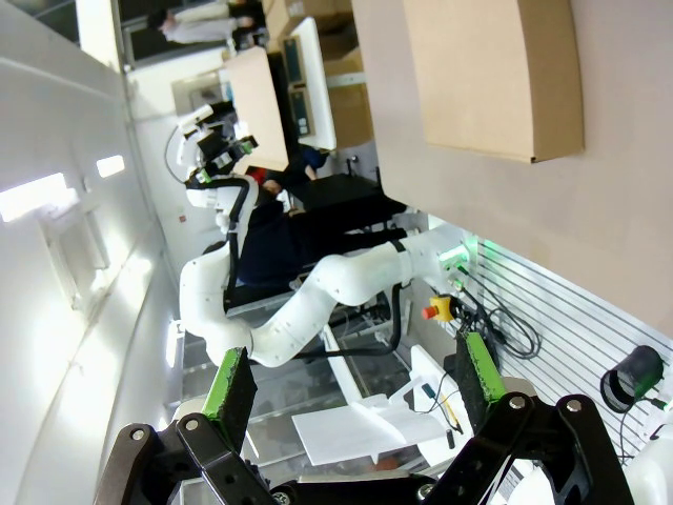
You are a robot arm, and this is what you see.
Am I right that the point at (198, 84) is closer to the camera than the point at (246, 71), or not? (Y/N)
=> N
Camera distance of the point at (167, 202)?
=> 18 ft
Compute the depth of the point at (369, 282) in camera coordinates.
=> 3 ft
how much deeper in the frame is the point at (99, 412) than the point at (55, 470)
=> 2 ft
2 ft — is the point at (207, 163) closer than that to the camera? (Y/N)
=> N
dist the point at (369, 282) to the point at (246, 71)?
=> 4 ft
